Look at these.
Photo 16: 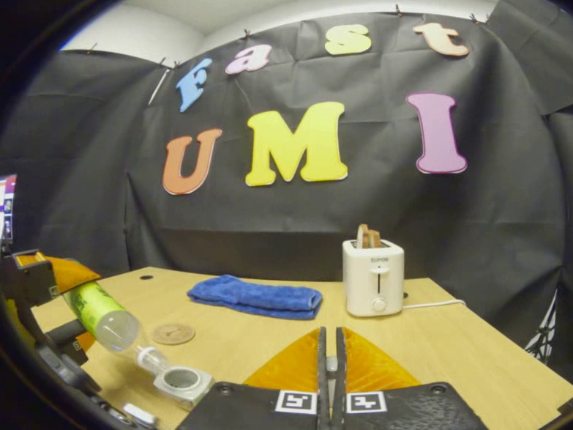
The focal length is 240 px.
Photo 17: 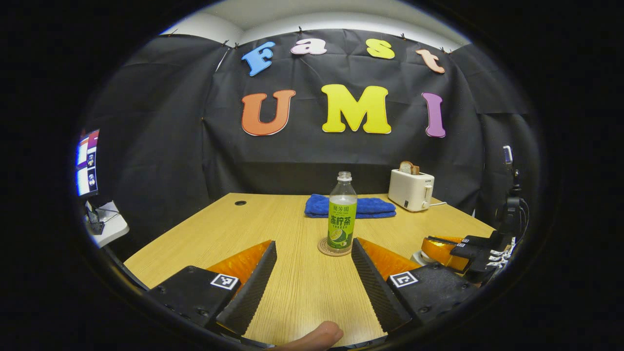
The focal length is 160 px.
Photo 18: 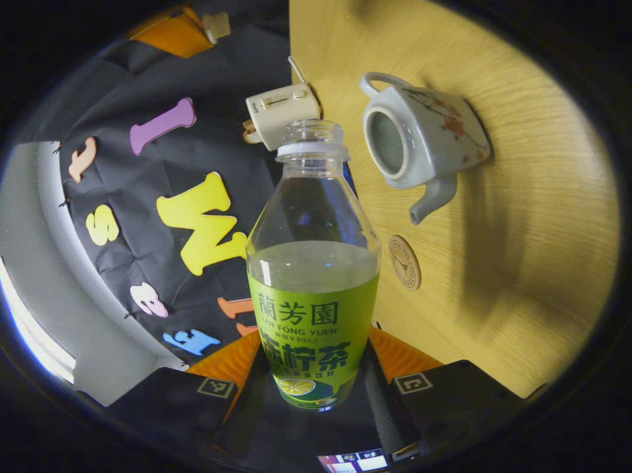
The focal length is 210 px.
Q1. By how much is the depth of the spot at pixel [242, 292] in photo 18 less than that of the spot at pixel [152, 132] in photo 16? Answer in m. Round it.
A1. 0.40

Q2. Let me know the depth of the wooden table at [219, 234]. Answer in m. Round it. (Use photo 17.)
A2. 0.35

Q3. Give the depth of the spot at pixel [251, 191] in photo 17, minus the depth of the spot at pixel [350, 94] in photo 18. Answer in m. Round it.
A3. 0.49

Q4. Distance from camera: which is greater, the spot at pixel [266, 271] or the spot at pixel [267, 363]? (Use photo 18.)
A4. spot at pixel [267, 363]

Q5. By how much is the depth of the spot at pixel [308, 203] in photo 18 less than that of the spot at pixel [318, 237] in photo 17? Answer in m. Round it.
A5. 0.30

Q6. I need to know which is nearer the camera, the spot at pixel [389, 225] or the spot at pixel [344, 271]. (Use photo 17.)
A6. spot at pixel [344, 271]

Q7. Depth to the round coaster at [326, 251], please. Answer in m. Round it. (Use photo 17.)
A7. 0.32

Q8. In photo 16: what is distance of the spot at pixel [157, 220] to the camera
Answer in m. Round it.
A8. 0.96

